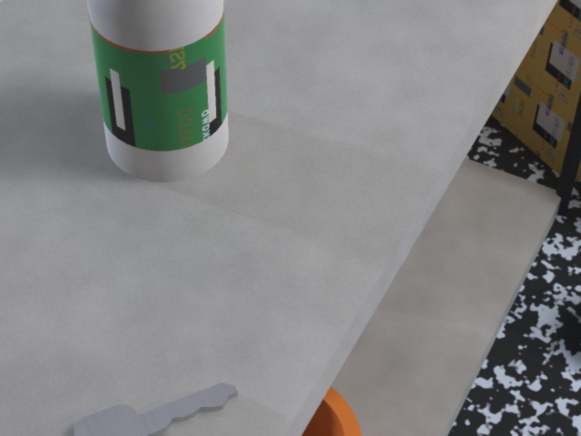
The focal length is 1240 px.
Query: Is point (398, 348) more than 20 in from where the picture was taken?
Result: yes
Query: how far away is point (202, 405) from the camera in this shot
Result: 14.1 in
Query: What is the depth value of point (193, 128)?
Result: 16.0 in
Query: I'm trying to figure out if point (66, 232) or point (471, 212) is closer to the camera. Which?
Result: point (66, 232)
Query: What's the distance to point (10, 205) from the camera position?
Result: 16.3 in
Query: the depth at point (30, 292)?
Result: 15.3 in
